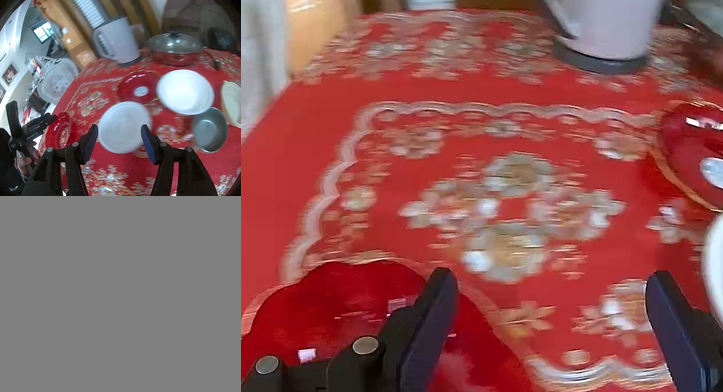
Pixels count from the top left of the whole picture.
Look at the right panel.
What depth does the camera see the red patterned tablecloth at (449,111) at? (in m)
0.378m
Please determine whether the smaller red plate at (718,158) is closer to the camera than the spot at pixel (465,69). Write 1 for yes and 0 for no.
1
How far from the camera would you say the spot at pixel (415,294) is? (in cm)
20.9cm
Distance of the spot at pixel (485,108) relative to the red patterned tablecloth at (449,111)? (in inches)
1.5in
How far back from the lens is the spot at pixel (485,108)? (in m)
0.377m
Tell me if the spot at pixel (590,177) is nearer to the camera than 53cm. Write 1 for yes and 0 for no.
1
